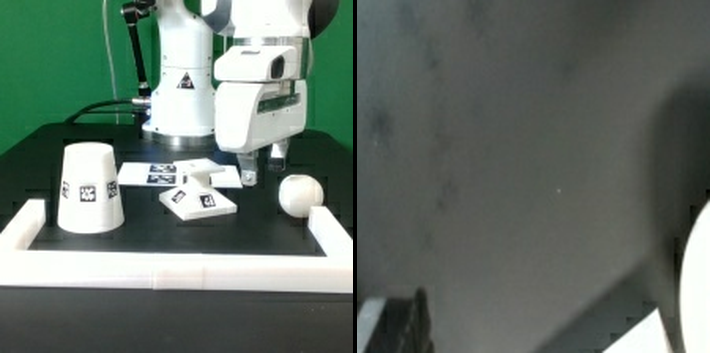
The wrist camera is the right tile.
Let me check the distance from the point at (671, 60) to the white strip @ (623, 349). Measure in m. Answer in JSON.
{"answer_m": 0.086}
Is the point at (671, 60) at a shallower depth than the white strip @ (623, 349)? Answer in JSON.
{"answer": true}
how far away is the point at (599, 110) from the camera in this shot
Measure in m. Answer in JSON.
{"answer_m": 0.143}
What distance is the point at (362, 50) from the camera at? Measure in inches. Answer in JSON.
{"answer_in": 5.8}
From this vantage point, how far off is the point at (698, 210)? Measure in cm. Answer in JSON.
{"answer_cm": 15.0}
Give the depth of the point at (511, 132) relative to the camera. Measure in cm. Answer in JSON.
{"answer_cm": 15.0}
